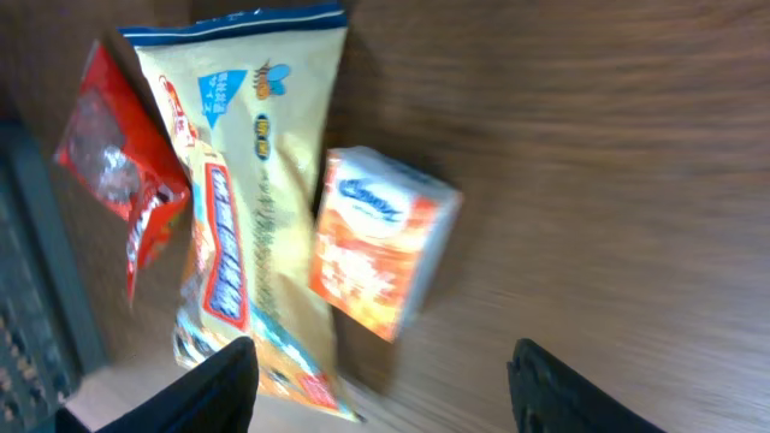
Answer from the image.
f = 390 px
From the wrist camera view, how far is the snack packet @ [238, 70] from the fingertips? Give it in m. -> 0.145
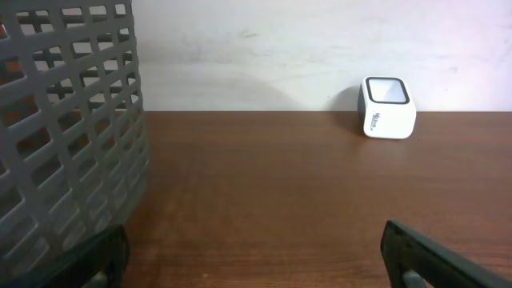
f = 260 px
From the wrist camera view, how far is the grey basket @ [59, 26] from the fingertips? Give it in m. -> 0.201
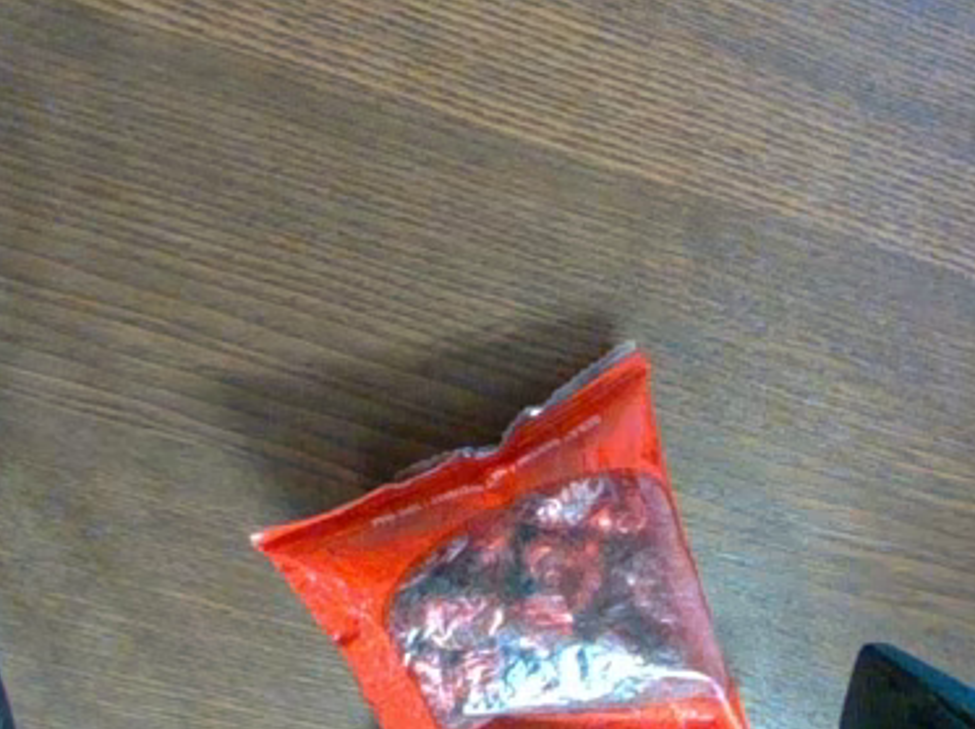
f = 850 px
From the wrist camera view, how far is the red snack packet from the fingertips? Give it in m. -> 0.119
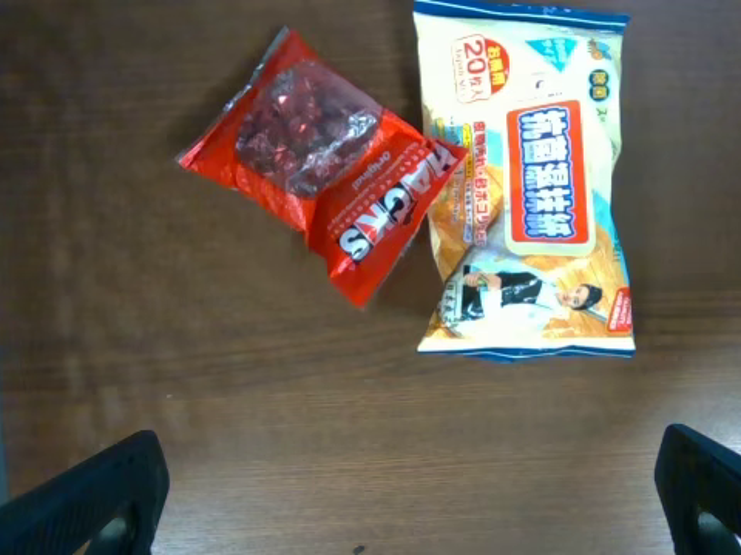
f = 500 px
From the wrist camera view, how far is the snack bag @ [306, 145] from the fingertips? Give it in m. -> 0.243
